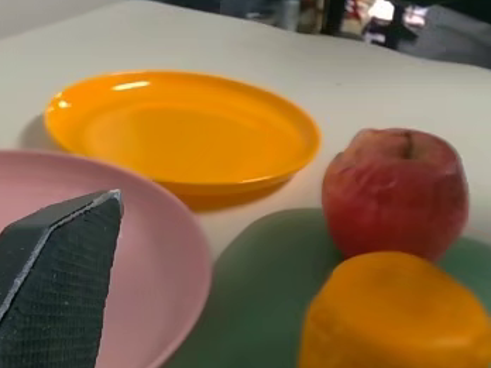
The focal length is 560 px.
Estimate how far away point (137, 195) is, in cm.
31.8
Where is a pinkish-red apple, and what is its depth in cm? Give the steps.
Position in the image: (394, 193)
Opposite edges: (322, 190), (469, 197)
Size in pixels = sqrt((469 - 322)**2 + (197 - 190)**2) = 147 px
Physical size ~ 7.5 cm
Distance = focal length * physical size / size in pixels = 560 * 7.5 / 147 = 28.6 cm
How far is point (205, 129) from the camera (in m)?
0.450
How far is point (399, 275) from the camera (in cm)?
21.0
